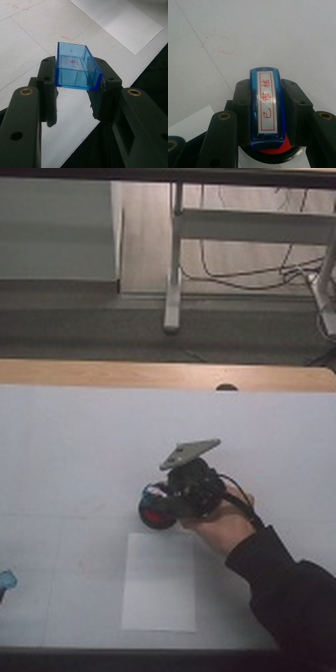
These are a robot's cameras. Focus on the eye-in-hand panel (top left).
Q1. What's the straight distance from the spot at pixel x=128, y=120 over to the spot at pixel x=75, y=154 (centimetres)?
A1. Best guess: 11.2 cm.

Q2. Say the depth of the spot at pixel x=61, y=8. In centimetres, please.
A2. 25.9 cm or so.

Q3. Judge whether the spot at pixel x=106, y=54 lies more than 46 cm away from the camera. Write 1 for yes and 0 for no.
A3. 0

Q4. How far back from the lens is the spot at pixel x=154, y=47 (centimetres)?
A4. Looks like 28.0 cm.

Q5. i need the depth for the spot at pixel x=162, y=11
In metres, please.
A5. 0.336 m, roughly.

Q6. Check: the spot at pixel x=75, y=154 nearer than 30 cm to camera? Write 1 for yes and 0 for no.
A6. 1

